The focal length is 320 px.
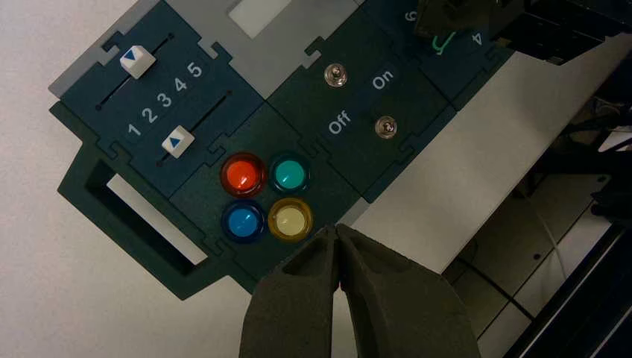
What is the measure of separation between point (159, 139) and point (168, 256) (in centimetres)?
8.5

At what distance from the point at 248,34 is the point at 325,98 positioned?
0.233ft

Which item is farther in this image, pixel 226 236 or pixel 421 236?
pixel 421 236

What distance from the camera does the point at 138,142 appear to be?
0.225m

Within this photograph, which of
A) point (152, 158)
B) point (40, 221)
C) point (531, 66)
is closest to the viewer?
point (152, 158)

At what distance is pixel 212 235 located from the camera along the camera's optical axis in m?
0.233

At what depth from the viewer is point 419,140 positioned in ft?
0.807

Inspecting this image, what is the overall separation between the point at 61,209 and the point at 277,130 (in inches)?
9.32

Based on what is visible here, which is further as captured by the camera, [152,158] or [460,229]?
[460,229]

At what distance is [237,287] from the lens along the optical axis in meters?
0.333

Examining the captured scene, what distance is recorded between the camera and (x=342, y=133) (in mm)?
240

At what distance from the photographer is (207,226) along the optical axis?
233 millimetres

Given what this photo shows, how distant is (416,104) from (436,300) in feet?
0.644

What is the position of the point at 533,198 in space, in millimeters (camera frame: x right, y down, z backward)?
(354, 28, -521)

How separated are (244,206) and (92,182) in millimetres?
110

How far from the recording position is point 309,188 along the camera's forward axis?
23.9 cm

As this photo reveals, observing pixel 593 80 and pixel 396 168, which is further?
pixel 593 80

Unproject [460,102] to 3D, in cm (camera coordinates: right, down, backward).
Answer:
(11.1, -6.0, -24.7)

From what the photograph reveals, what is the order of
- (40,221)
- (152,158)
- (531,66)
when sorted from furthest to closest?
(531,66), (40,221), (152,158)

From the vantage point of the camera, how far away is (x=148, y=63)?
21.7 centimetres

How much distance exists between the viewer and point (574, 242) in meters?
0.415

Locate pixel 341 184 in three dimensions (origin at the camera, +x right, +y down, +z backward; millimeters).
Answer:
(20, 3, -242)

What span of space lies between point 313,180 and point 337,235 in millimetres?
118
